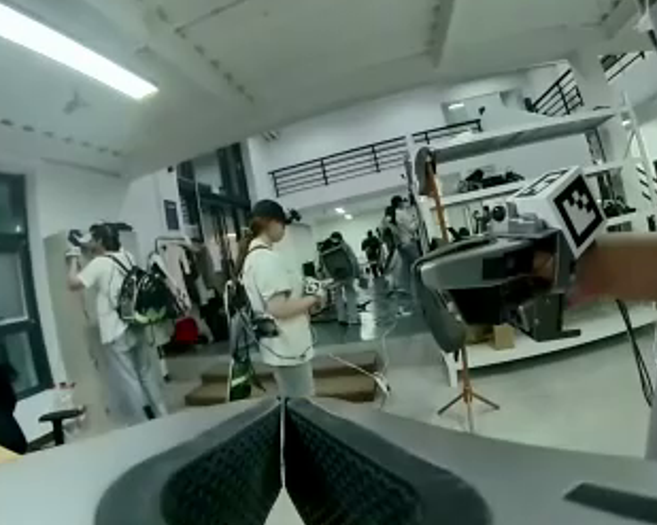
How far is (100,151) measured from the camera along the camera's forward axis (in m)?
2.748

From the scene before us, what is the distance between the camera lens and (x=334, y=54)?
235.8 cm

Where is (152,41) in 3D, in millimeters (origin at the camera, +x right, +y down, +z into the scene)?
(-976, -1272, 1423)

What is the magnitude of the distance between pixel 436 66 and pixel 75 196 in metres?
3.564

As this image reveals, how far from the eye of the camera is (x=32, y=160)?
204.3 centimetres

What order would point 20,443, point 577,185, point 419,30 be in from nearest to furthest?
1. point 577,185
2. point 20,443
3. point 419,30

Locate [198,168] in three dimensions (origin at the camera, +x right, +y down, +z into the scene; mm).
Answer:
(-1722, -1259, 3963)

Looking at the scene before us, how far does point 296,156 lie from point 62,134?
8.624 feet

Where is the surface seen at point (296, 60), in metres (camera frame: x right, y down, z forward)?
(-0.223, -1.649, 2.335)

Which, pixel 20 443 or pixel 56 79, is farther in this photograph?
pixel 56 79

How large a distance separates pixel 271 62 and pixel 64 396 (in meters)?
3.172

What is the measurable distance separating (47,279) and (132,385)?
1210 millimetres

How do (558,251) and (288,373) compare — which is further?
(288,373)

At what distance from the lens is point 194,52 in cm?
187.5

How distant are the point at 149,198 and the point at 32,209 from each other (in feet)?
4.733

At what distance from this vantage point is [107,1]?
1.060 meters

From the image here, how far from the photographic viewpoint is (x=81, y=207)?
2.504m

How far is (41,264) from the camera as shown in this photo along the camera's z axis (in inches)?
82.36

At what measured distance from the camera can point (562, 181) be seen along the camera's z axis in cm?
27.0

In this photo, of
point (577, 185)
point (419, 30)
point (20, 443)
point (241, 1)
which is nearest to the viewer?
point (577, 185)

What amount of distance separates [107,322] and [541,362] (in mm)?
3104

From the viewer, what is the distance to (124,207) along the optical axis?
3.021m
